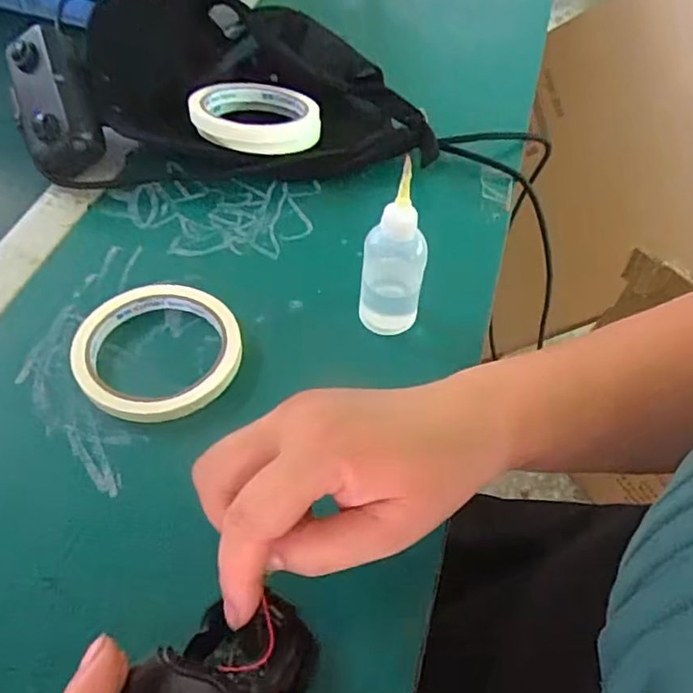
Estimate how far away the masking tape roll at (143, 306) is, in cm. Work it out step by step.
Opposite edges: (69, 353), (242, 353)
True span ≈ 10.4 cm
Apparent span = 242 − 69 = 173 px
Focal length ≈ 590 px
Distance = focal length × true span ÷ apparent span = 590 × 10.4 ÷ 173 = 35.5 cm
